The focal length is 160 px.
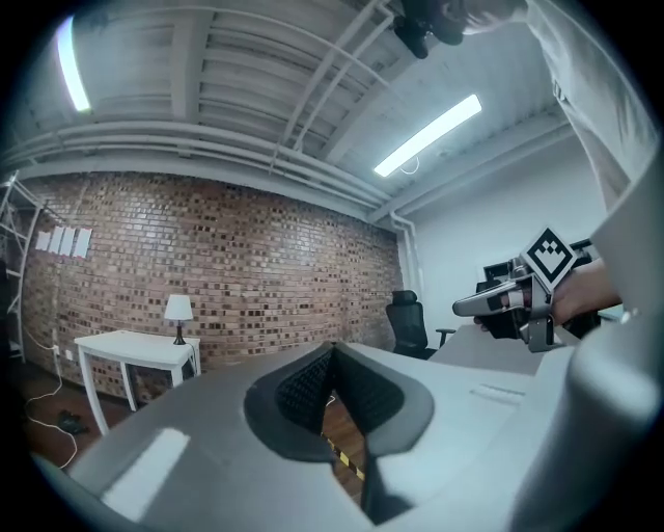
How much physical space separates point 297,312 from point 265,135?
6.864ft

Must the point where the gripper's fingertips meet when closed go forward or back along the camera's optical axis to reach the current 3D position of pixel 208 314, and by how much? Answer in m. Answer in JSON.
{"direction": "forward", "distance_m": 1.026}

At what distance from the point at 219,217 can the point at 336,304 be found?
5.367 ft

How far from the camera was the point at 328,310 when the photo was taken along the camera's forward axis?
1.82 metres

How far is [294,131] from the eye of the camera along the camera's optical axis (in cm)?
142.9

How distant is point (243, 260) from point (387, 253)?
2290 mm

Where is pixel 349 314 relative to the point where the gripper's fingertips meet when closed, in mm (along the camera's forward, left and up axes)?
(1860, -218, -569)

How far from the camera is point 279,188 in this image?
1.79 meters

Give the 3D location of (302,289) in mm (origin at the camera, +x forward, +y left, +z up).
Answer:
(1699, 324, -254)

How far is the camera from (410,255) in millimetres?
2504

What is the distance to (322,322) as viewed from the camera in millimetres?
1742

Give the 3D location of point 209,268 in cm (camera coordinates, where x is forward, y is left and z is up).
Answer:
(121.8, 112.3, -2.0)

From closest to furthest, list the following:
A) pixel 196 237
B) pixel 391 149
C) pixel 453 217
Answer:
pixel 196 237 < pixel 391 149 < pixel 453 217

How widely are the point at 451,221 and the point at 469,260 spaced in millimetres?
667

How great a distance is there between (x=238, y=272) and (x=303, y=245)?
783mm

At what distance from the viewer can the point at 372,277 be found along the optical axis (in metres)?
2.37

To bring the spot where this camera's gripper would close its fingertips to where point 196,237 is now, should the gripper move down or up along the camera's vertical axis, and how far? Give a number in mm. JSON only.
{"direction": "up", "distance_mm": 327}

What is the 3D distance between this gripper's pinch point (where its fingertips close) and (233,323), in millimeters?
1521

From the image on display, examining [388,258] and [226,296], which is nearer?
[226,296]

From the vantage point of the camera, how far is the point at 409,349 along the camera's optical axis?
1.43 meters

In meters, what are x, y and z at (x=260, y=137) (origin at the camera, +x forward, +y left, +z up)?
(1.468, 0.850, 1.549)

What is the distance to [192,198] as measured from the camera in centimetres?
120.4

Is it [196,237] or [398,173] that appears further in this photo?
[398,173]

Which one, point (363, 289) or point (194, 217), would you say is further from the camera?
point (363, 289)

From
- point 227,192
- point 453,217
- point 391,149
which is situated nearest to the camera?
point 227,192

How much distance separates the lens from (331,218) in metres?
2.16

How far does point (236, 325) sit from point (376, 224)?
2.55 metres
